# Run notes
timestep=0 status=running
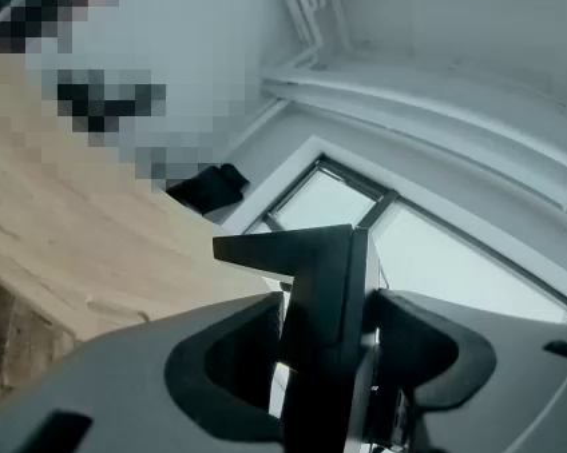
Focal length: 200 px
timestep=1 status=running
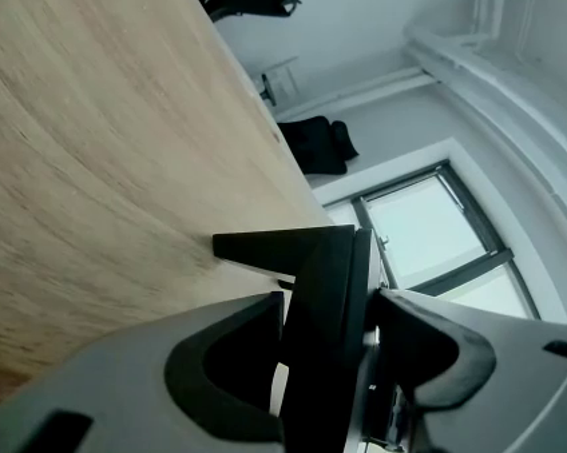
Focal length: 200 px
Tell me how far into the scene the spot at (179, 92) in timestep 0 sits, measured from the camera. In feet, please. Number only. 6.1
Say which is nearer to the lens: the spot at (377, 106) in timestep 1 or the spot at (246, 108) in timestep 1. spot at (246, 108) in timestep 1
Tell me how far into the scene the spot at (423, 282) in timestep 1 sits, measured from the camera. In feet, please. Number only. 3.8
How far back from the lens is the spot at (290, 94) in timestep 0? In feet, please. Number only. 6.2
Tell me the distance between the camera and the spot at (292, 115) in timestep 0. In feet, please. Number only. 7.2
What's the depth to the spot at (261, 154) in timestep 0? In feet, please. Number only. 7.0
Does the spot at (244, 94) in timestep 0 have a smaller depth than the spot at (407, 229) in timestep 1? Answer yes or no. No
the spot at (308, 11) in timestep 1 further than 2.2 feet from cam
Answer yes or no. Yes
